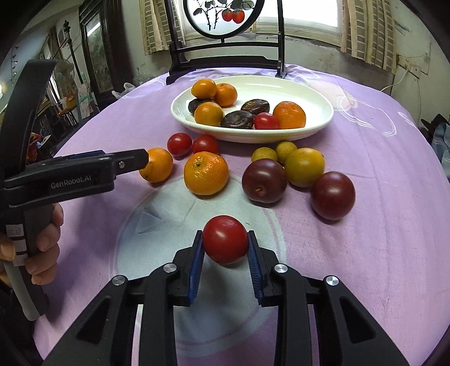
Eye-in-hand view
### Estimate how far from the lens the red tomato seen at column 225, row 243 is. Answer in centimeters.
10.2cm

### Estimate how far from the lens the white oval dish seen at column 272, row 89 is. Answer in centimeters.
29.6cm

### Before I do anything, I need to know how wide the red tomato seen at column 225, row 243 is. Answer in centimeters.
2.9cm

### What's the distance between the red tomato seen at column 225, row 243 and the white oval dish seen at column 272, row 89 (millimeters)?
320mm

